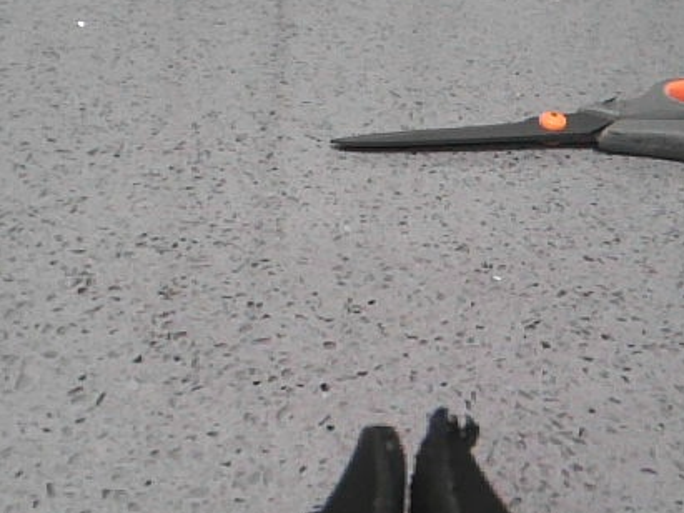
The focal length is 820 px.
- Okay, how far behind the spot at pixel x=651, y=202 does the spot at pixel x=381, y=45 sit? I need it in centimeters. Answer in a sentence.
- The spot at pixel x=381, y=45 is more remote from the camera than the spot at pixel x=651, y=202 by 8.3 centimeters.
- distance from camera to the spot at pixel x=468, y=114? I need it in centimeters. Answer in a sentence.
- In camera coordinates, the spot at pixel x=468, y=114 has a depth of 30.5 centimeters.
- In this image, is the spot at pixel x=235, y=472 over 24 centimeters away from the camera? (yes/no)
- No
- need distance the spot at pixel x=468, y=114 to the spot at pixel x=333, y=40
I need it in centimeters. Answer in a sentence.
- A straight line from the spot at pixel x=468, y=114 to the spot at pixel x=333, y=40 would be 7.4 centimeters long.
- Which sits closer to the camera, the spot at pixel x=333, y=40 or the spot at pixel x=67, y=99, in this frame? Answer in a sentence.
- Of the spot at pixel x=333, y=40 and the spot at pixel x=67, y=99, the shallower in depth is the spot at pixel x=67, y=99.
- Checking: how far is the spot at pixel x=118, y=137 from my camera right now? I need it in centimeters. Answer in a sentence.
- The range from the camera to the spot at pixel x=118, y=137 is 26.3 centimeters.
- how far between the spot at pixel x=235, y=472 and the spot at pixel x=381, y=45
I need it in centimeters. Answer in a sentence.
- A string stretched from the spot at pixel x=235, y=472 to the spot at pixel x=381, y=45 would measure 22.9 centimeters.
